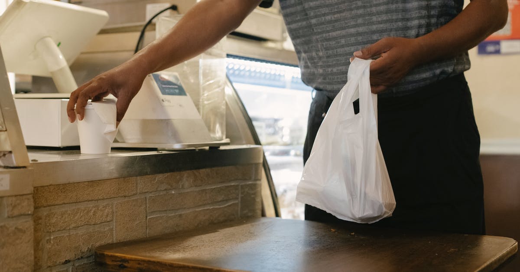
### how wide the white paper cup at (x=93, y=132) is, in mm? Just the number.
89

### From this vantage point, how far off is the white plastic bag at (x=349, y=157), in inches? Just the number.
69.5

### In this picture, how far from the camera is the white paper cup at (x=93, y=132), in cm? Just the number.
186.1

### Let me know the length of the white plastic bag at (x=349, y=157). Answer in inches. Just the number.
13.5

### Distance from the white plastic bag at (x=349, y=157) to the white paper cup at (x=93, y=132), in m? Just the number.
0.579

